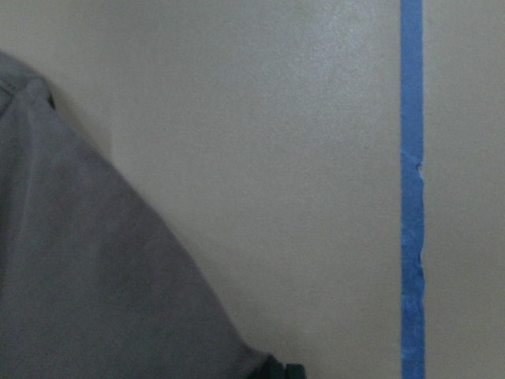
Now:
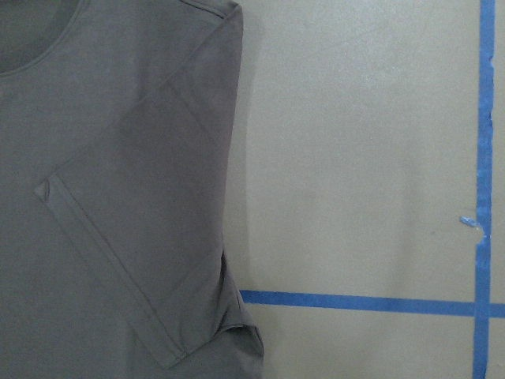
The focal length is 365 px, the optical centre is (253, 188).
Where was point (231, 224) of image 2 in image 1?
out of view
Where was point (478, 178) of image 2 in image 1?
[403, 357]
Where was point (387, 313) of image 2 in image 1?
out of view
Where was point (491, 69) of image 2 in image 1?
[420, 180]
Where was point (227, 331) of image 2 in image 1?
out of view
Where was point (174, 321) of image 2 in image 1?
out of view
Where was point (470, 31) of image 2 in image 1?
[387, 120]
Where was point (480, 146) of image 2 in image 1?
[405, 305]
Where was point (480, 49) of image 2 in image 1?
[403, 149]
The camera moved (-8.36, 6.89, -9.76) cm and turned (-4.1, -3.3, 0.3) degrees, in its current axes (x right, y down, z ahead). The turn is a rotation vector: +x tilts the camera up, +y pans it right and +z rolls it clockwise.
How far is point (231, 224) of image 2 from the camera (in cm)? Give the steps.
Match in image 1: out of view, so can't triangulate
Depth by eye ≈ 27.5 cm
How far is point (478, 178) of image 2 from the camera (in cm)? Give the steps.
Match in image 1: (403, 357)
Lens distortion: small
With the camera's turn undone = (403, 357) rotated by (4.1, 3.3, -0.3) degrees = (424, 329)
Parallax in y = 329 − 178 = 151 px
Pixels from centre = 329 − 188 = 141 px
Depth = (focal length × move down − pixels from centre × move ahead) ÷ parallax = (365 × 6.89 − 141 × (-9.76)) ÷ 151 = (2514.85 − (-1376.16)) ÷ 151 = 3891.01 ÷ 151 = 25.8 cm
